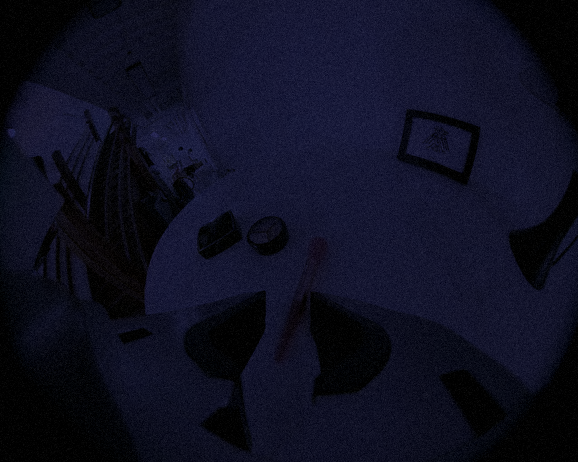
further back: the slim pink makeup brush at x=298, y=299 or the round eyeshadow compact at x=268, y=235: the round eyeshadow compact
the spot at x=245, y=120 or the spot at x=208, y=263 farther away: the spot at x=245, y=120
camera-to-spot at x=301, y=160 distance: 0.341 m
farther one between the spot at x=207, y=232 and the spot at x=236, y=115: the spot at x=236, y=115
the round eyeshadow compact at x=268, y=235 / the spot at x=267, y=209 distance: 0.078 m
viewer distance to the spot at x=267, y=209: 0.220 m
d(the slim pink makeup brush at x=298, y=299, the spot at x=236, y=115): 1.137 m
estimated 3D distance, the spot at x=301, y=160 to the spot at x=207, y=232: 0.289 m
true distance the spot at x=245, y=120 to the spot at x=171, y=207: 2.082 m
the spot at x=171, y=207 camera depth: 1.882 m
